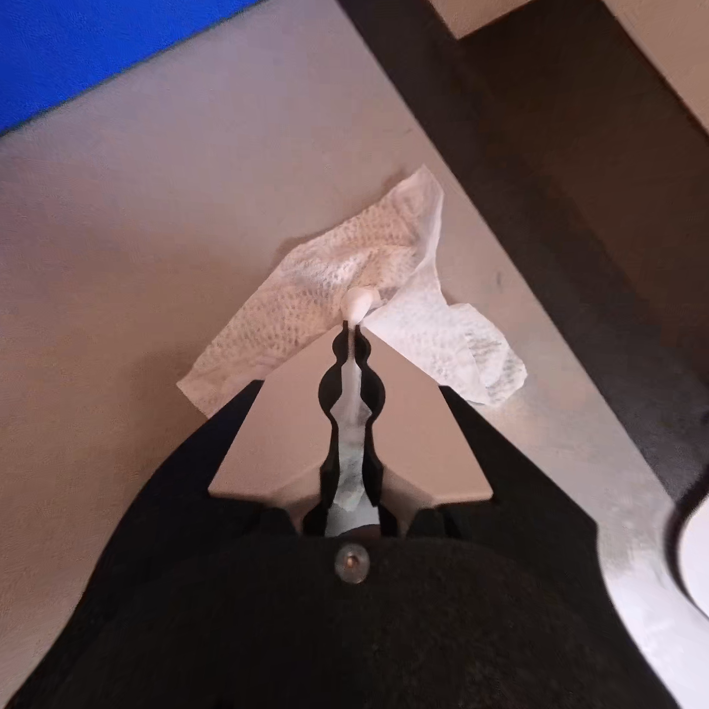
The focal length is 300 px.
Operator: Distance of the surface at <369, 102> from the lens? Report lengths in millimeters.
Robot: 171 millimeters
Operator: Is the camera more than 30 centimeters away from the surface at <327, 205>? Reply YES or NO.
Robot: NO
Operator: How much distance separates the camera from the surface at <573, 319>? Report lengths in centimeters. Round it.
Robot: 16 centimeters
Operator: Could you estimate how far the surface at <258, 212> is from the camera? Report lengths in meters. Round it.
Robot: 0.16 meters
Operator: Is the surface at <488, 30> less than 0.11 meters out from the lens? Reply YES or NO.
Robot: NO
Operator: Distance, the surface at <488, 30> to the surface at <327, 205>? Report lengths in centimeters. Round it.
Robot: 14 centimeters
